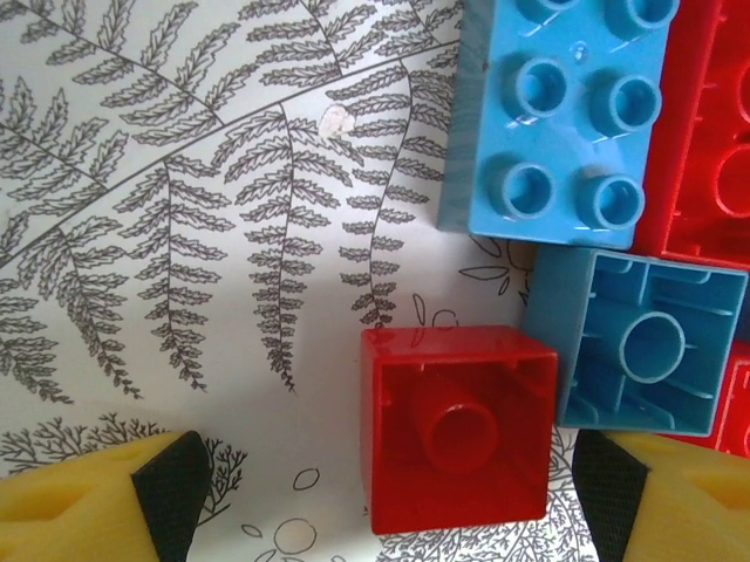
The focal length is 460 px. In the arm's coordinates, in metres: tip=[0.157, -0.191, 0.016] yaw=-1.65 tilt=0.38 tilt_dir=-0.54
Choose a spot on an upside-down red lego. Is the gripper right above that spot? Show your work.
Upside-down red lego: at (457, 427)
Going straight down, the gripper lands at: (387, 448)
Offset right in the picture ~ 0.012 m
Offset up in the picture ~ 0.007 m
Picture right, in the arm's axes = (cos(yaw), sin(yaw)) = (cos(-1.65), sin(-1.65)) = (-0.079, -0.997)
Picture up, in the arm's axes = (-sin(yaw), cos(yaw)) = (0.997, -0.079)
Move = offset right * picture right + offset up * picture up = 0.012 * (-0.079, -0.997) + 0.007 * (0.997, -0.079) = (0.006, -0.013) m
New position = tip + move = (0.157, -0.191) + (0.006, -0.013) = (0.163, -0.204) m
Length of the move = sqrt(0.006**2 + (-0.013)**2) = 0.014 m
Lined up (within 0.02 m)? 0.014 < 0.02, so yes
